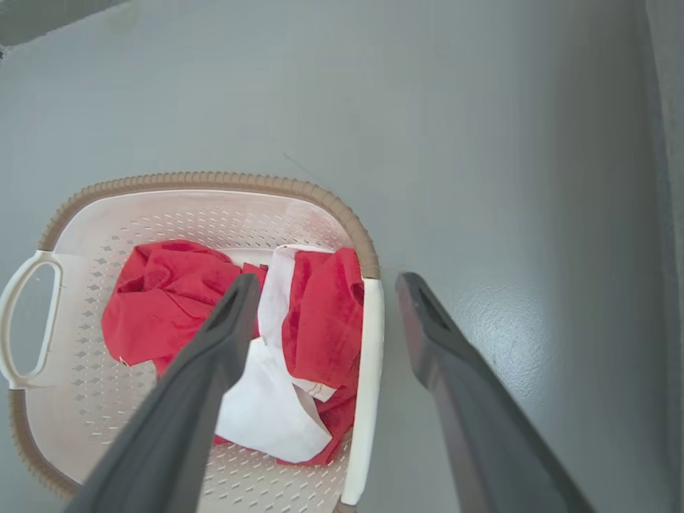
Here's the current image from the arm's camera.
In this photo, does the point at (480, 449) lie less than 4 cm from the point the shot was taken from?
No
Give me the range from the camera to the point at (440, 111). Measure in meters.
0.293 m from the camera.
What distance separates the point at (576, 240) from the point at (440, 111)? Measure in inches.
Around 5.6 in, point to point.
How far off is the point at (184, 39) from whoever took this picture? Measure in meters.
It's about 0.383 m away.
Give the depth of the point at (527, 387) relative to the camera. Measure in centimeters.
24.8 cm.
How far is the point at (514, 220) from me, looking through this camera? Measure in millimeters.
267 mm.
